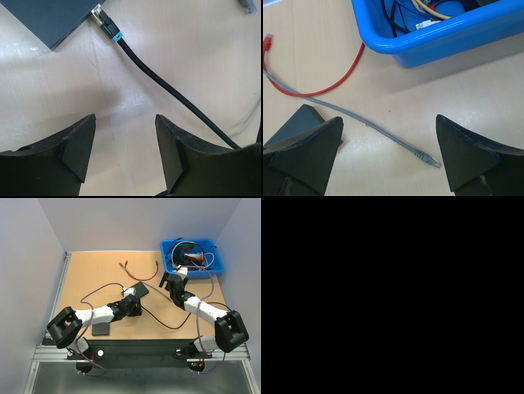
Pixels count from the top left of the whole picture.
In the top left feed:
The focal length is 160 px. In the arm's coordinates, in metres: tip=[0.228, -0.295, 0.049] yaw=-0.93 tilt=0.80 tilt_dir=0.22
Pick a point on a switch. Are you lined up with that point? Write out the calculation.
Switch: pixel (53, 16)
Going straight down, the gripper lands at: (113, 108)
Offset right in the image ≈ -0.055 m
Offset up in the image ≈ 0.087 m
Image right, in the arm's axes = (cos(yaw), sin(yaw)) = (cos(-0.93), sin(-0.93)) = (0.598, -0.802)
Image up, in the arm's axes = (-sin(yaw), cos(yaw)) = (0.802, 0.598)
Move = offset right × image right + offset up × image up = -0.055 × (0.598, -0.802) + 0.087 × (0.802, 0.598) = (0.037, 0.096) m
Target = tip + move = (0.228, -0.295) + (0.037, 0.096) = (0.265, -0.199) m
Distance to move = √(0.037² + 0.096²) = 0.103 m
Lined up (within 0.02 m)? 0.103 ≥ 0.02, so no
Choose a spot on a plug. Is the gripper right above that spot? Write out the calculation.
Plug: pixel (107, 25)
Going straight down, the gripper lands at: (113, 108)
Offset right in the image ≈ -0.008 m
Offset up in the image ≈ 0.087 m
Image right, in the arm's axes = (cos(yaw), sin(yaw)) = (cos(-0.93), sin(-0.93)) = (0.598, -0.802)
Image up, in the arm's axes = (-sin(yaw), cos(yaw)) = (0.802, 0.598)
Move = offset right × image right + offset up × image up = -0.008 × (0.598, -0.802) + 0.087 × (0.802, 0.598) = (0.065, 0.058) m
Target = tip + move = (0.228, -0.295) + (0.065, 0.058) = (0.293, -0.237) m
Distance to move = √(0.065² + 0.058²) = 0.087 m
Lined up (within 0.02 m)? 0.087 ≥ 0.02, so no
